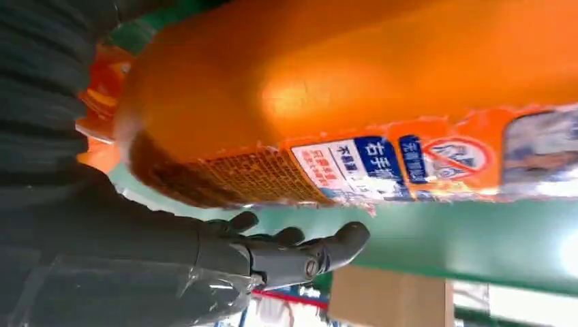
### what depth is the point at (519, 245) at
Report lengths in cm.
It's 27.4 cm away.

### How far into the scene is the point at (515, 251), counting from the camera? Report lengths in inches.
Roughly 11.6 in from the viewpoint.

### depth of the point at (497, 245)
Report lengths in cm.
Looks like 28.8 cm.

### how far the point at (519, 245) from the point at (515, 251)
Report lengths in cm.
Roughly 2.6 cm in a straight line.

